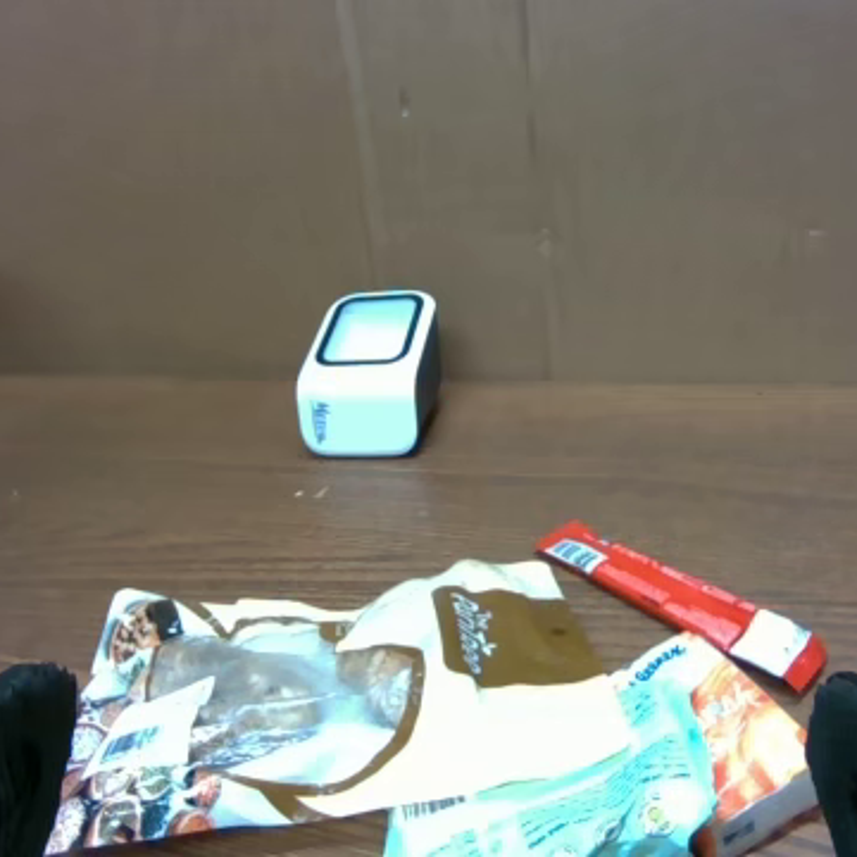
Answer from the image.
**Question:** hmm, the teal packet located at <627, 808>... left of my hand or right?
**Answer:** right

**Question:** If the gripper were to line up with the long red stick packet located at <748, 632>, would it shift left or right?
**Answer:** right

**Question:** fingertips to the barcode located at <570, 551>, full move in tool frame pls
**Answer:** right 0.067 meters; down 0.167 meters; forward 0.285 meters

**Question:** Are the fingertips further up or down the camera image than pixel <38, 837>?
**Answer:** up

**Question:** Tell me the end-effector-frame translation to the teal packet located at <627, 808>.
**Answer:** right 0.057 meters; down 0.138 meters; forward 0.098 meters

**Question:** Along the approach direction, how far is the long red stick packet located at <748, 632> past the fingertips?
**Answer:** 0.203 meters

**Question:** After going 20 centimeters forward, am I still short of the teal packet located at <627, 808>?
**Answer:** no

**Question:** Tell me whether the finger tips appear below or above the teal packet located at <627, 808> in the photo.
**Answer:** above

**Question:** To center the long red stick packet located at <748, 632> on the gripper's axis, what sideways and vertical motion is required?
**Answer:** right 0.134 meters; down 0.154 meters

